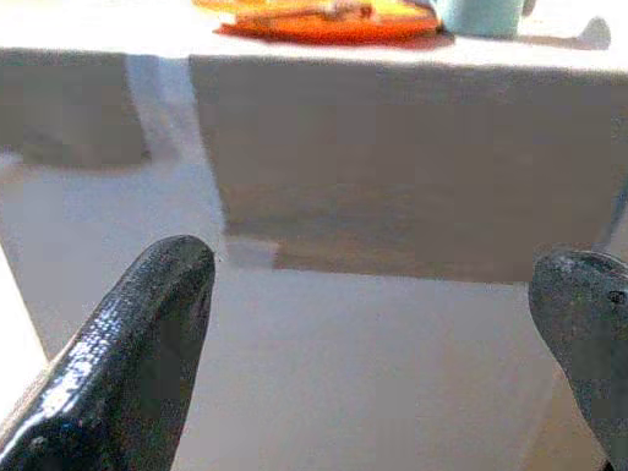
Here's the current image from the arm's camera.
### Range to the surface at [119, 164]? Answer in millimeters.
419 millimeters

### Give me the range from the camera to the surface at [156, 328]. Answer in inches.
2.8 inches

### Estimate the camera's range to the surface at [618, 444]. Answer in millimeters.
77 millimeters

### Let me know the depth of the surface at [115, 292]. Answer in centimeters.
7.6 centimeters

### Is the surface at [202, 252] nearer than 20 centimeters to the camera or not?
Yes

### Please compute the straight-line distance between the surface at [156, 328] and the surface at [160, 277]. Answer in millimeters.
12 millimeters

